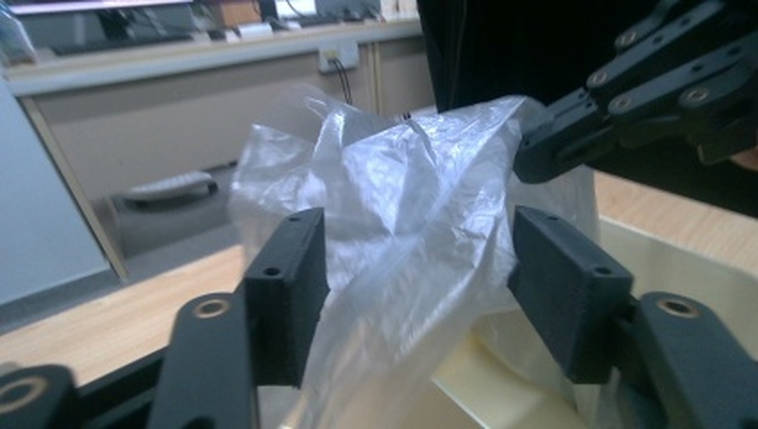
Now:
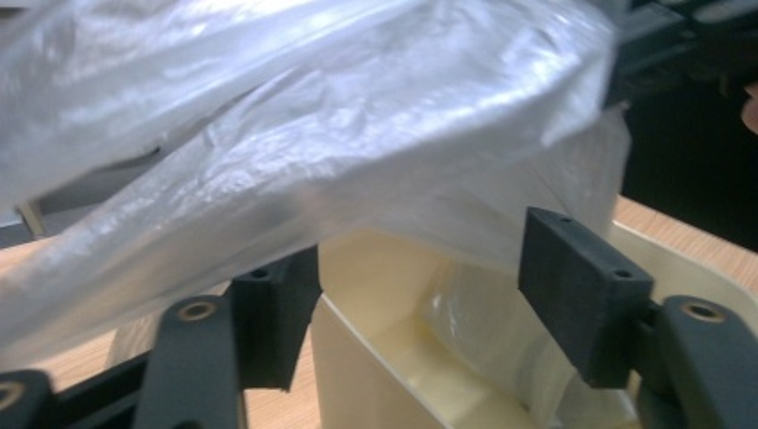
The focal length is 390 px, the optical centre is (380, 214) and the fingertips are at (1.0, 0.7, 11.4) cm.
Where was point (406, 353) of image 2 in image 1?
[463, 362]
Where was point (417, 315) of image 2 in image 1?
[472, 329]
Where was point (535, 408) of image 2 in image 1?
[580, 409]
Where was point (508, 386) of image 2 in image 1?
[555, 388]
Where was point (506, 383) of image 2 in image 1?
[552, 385]
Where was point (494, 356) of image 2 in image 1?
[533, 360]
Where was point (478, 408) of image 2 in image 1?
[533, 410]
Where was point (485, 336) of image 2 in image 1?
[522, 343]
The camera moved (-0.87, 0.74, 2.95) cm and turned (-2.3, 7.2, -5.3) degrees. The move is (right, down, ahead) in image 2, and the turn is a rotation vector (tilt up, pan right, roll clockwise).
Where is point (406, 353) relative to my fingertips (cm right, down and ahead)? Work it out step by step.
In image 1: (463, 362)
Lens distortion: small, but the parallax is too slight for a reliable depth
Depth by eye ≈ 32.1 cm
Right of the camera = (x − centre x) × depth / focal length = (406 − 380) × 32.1 / 390 = 2.1 cm
Down from the camera = (y − centre y) × depth / focal length = (353 − 214) × 32.1 / 390 = 11.4 cm
Offset = (right, down, depth) − fingertips = (2.1, 11.4, 32.1) − (1.0, 0.7, 11.4) = (1.1, 10.7, 20.7) cm
Would the fingertips close on that exact spot? no
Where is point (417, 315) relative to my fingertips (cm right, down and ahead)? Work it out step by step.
In image 1: (472, 329)
Lens distortion: small
Corrected for the turn = (472, 329) rotated by (2.3, -7.2, 5.3) degrees = (411, 316)
Shift in x = 411 − 417 = -6 px, too small to triangulate
Depth by eye ≈ 33.0 cm
Right of the camera = (x − centre x) × depth / focal length = (417 − 380) × 33.0 / 390 = 3.1 cm
Down from the camera = (y − centre y) × depth / focal length = (315 − 214) × 33.0 / 390 = 8.5 cm
Offset = (right, down, depth) − fingertips = (3.1, 8.5, 33.0) − (1.0, 0.7, 11.4) = (2.1, 7.8, 21.6) cm
Would the fingertips close on that exact spot? no
